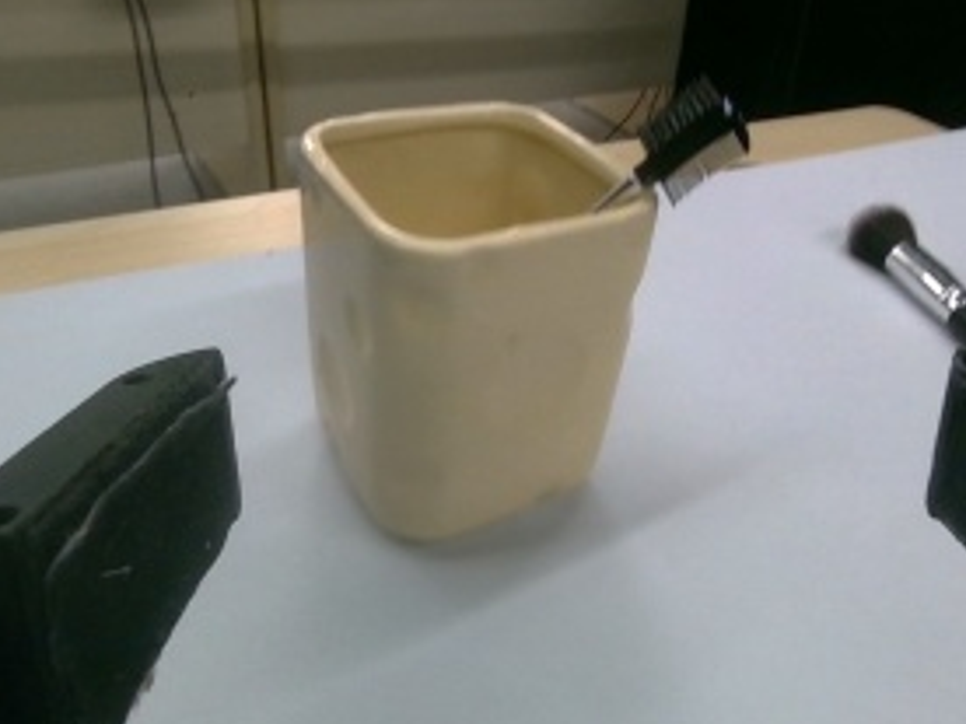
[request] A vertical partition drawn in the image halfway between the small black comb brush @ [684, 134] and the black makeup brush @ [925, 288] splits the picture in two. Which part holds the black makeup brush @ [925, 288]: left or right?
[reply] right
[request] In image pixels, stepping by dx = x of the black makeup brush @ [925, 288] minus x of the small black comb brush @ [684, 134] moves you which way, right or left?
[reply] right
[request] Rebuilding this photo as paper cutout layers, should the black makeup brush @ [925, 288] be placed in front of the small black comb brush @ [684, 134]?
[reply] no
